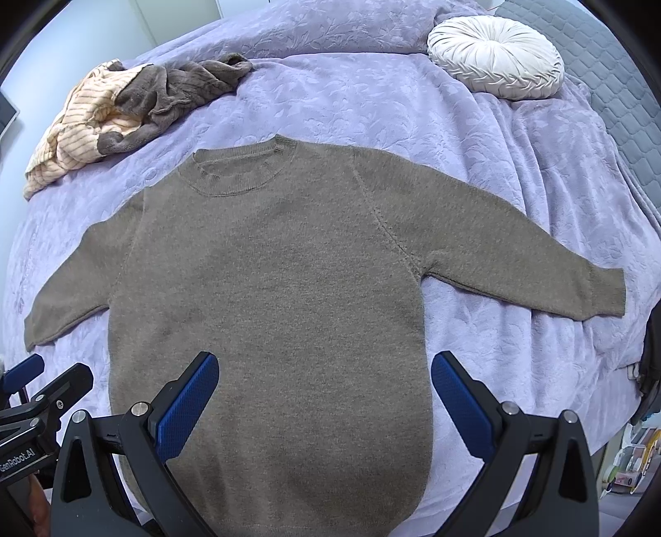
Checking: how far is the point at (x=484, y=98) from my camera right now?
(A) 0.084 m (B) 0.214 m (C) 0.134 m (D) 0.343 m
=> D
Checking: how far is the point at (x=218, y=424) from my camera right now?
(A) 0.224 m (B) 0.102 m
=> A
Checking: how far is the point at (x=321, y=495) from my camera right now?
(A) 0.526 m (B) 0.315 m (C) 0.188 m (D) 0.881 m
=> C
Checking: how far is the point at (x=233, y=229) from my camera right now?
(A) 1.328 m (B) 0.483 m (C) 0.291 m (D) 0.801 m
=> C
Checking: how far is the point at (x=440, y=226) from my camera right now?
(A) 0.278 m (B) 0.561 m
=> A
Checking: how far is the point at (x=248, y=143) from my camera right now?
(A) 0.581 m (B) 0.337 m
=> B
